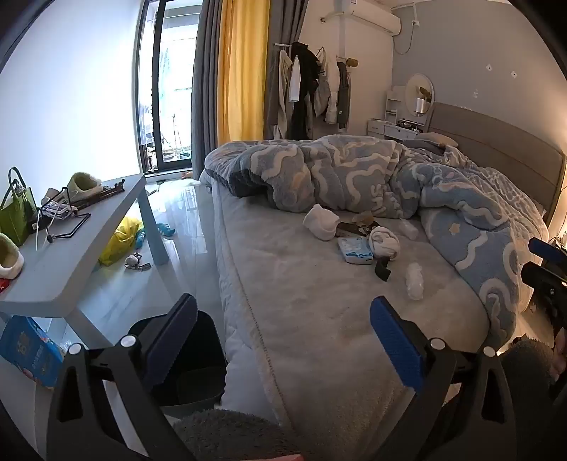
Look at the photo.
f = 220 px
Q: Range to the point at [131, 308]? A rough figure will do.
A: 0.73 m
Q: How far would I have to move to get from the point at [243, 89] to the point at [373, 190] in a straight line? A rough figure will do.
A: 1.74 m
Q: Depth check: which is nearer the camera, the point at [159, 281] or the point at [322, 100]?
A: The point at [159, 281]
Q: What distance is the point at [317, 344] from the camera at? A rough figure will do.
A: 0.23 m
